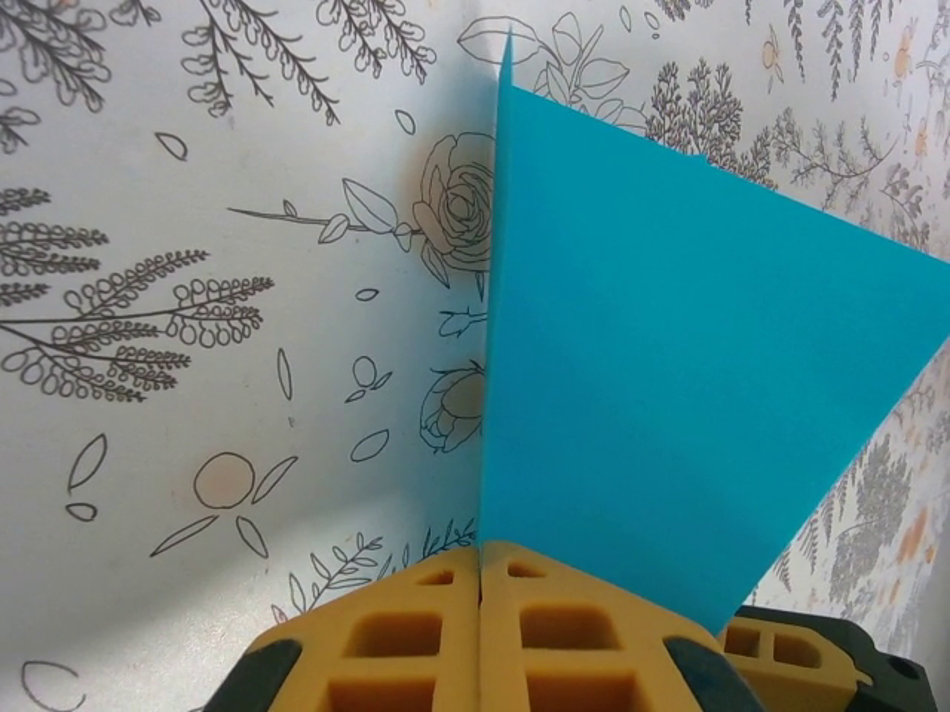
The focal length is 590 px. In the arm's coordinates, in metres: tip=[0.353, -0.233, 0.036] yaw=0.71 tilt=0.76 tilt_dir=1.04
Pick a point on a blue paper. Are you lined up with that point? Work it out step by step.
Blue paper: pixel (704, 340)
Spot straight below the gripper: (391, 517)
Offset right in the picture ≈ 0.035 m
Offset up in the picture ≈ 0.036 m
Picture right, in the arm's axes = (cos(yaw), sin(yaw)) = (cos(0.71), sin(0.71)) = (0.758, 0.652)
Picture up, in the arm's axes = (-sin(yaw), cos(yaw)) = (-0.652, 0.758)
Move = offset right · picture right + offset up · picture up = 0.035 · (0.758, 0.652) + 0.036 · (-0.652, 0.758) = (0.003, 0.050) m
Goal = tip + move = (0.353, -0.233) + (0.003, 0.050) = (0.356, -0.183) m
Length of the move = √(0.003² + 0.050²) = 0.050 m
Lined up (within 0.02 m)? 0.050 ≥ 0.02, so no
